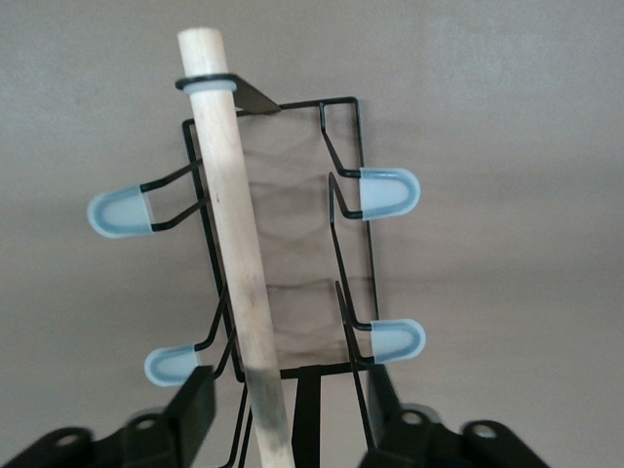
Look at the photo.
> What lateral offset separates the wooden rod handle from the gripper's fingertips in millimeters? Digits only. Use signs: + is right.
-23
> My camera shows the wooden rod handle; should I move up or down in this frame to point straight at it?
up
